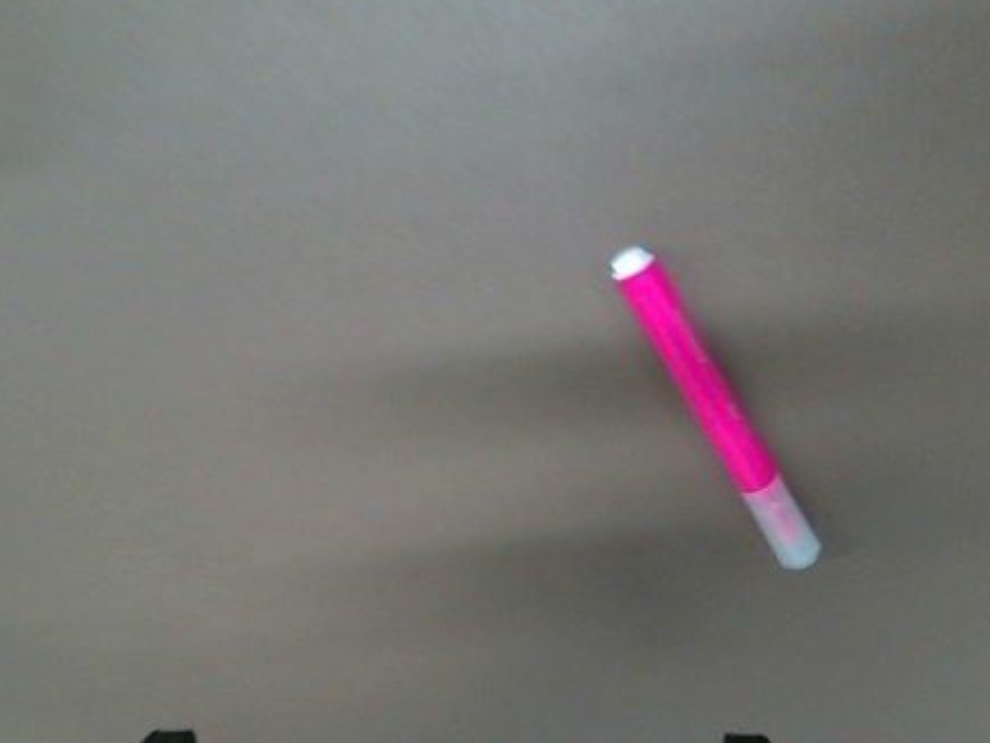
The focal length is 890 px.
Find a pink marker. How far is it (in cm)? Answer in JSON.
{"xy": [645, 287], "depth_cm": 30.0}
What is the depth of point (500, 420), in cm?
32.1
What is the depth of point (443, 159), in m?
0.294
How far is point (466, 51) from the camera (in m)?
0.284
